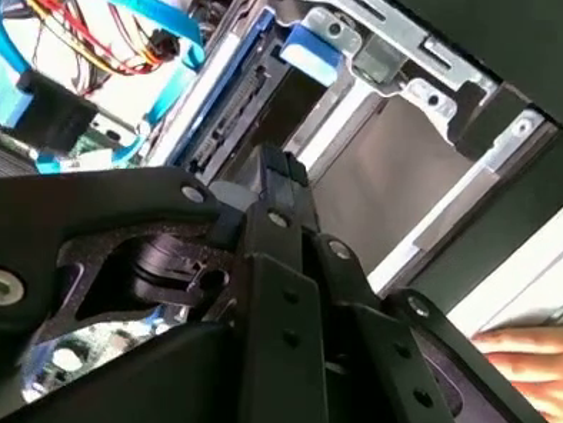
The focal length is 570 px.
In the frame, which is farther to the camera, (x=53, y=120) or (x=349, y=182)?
(x=349, y=182)

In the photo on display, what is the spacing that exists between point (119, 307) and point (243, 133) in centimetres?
8.5

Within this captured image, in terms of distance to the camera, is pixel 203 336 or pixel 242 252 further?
pixel 242 252

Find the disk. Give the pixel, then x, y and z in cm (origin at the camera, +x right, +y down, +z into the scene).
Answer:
[246, 77], at (-1.1, -4.0, 17.2)

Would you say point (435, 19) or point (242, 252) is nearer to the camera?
point (242, 252)

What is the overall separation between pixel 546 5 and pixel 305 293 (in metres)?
0.100

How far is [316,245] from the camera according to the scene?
12.8cm

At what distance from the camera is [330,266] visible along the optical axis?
121 mm

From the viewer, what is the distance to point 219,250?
114mm

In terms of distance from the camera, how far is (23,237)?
78mm

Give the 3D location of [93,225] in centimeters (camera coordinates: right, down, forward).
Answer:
(-3.1, 0.2, 9.0)

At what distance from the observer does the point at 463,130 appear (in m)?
0.164

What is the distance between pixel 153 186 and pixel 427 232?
0.101 m

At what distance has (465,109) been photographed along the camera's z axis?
16.7cm

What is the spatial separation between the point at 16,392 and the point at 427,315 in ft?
0.273

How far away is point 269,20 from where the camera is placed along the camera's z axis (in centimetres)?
16.9

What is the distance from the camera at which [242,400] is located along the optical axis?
69 mm

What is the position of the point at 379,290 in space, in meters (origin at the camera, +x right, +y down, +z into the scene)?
(0.032, 0.026, 0.190)
